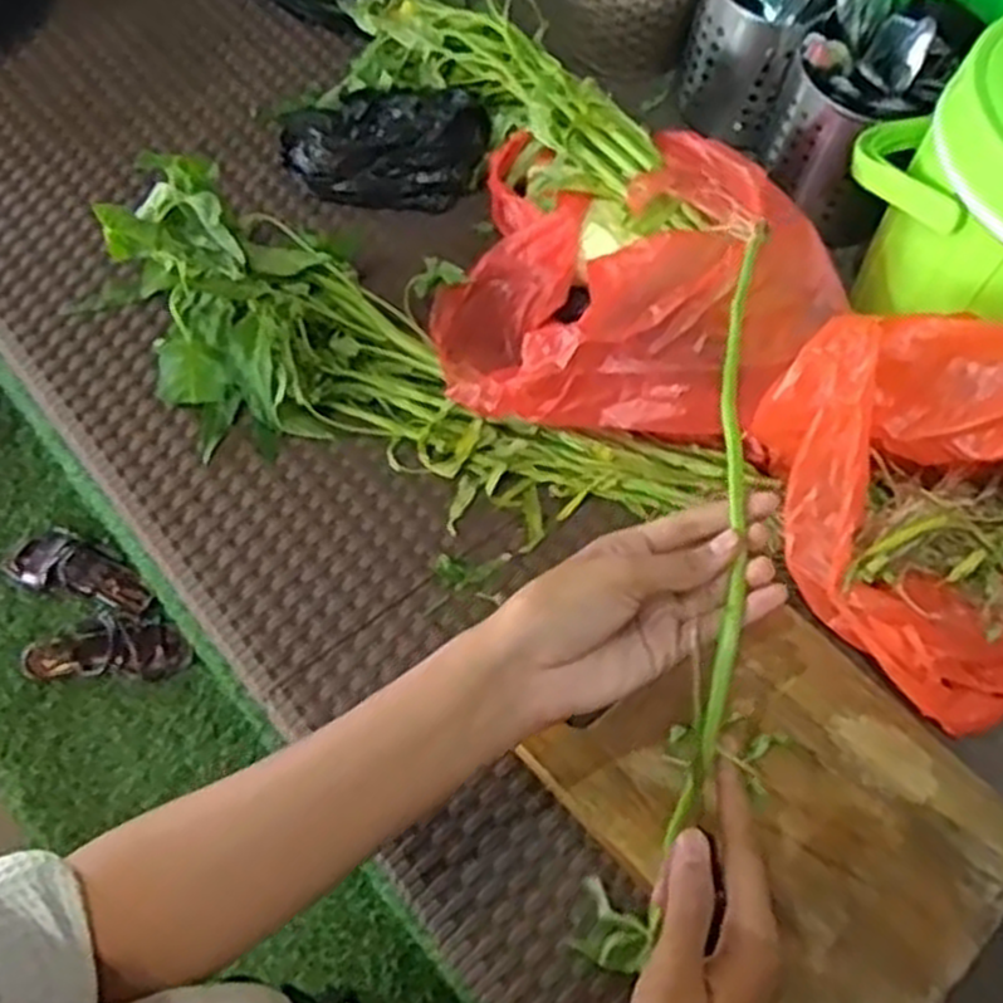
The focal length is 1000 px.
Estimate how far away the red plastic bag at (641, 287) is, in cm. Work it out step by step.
Edge pixels: (434, 301), (848, 301)
Physical size ≈ 29.2 cm
Size in pixels = 848 - 434 = 414 px
Distance from the camera = focal length × physical size / size in pixels = 1000 × 29.2 / 414 = 70.5 cm
